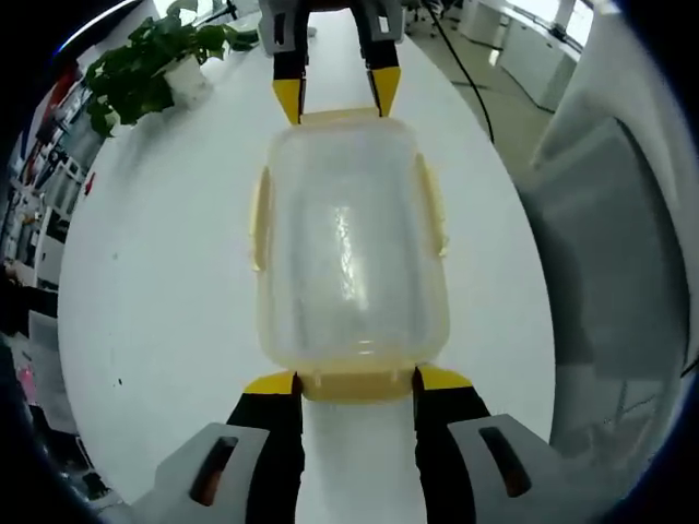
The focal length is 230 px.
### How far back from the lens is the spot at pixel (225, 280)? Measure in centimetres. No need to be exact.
21 cm.

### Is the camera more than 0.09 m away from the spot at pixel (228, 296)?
Yes.

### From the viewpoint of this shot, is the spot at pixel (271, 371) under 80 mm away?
No.

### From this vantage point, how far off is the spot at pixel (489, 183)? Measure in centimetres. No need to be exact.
23 cm.

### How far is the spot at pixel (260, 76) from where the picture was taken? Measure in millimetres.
319 mm.

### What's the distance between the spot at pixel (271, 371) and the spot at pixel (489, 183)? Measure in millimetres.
304 mm.

